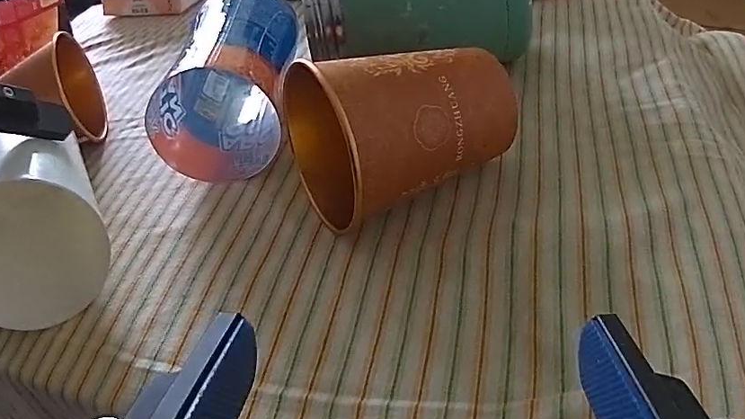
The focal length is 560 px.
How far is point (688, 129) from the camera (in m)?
0.263
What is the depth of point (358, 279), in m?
0.216
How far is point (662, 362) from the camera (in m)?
0.167
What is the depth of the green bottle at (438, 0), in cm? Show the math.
True size ≈ 12.7 cm
Edge pixels: (302, 0), (530, 0)
Size in the image = 530 - 302 = 228 px
Distance = focal length × true size / size in the image = 560 × 12.7 / 228 = 31.2 cm
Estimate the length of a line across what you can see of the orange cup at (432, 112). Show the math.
True size ≈ 10.4 cm
Edge pixels: (293, 153), (512, 89)
Size in the image = √((512 - 293)² + (153 - 89)²) = 228 px
